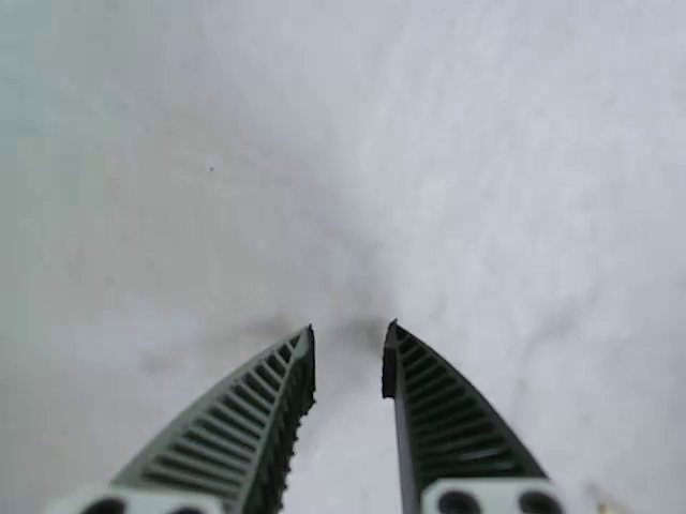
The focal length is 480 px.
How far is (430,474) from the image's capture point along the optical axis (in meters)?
0.084

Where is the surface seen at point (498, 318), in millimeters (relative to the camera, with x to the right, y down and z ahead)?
(42, 15, 129)

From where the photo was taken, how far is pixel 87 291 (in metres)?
0.127

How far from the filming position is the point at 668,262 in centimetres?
12.7

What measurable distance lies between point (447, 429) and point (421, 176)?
63mm

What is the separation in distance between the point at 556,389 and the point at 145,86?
133 mm

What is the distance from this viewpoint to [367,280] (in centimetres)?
12.7

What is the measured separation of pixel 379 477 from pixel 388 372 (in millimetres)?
38

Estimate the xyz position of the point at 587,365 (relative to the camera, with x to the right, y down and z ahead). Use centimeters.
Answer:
(6.6, 2.8, 13.1)

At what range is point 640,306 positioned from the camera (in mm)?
129

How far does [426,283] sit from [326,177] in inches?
1.50

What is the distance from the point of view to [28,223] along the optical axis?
125 mm

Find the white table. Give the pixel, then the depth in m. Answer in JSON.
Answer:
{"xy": [482, 161], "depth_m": 0.123}

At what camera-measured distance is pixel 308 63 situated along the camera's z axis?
0.120m

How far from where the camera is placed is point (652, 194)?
0.409ft
